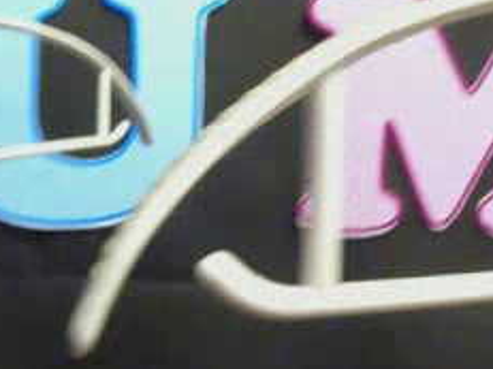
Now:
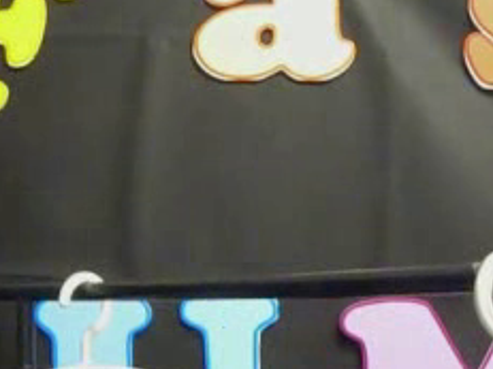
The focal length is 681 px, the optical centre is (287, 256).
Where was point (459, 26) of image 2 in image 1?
out of view
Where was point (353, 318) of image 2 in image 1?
[325, 4]
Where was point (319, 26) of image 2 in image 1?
out of view
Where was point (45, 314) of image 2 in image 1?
out of view
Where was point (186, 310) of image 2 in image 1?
out of view
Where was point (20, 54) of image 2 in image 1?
out of view
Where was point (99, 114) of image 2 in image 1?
out of view
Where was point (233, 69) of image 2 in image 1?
out of view
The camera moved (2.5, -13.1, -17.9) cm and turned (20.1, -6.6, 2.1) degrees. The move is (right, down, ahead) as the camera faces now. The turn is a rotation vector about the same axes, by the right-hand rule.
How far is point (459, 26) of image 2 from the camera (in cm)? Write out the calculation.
Same point in image 1: out of view, so can't triangulate
Depth ~ 97.9 cm
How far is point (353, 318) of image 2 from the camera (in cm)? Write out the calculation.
Same point in image 1: (325, 4)
Lens distortion: too large to triangulate
Depth ~ 88.3 cm
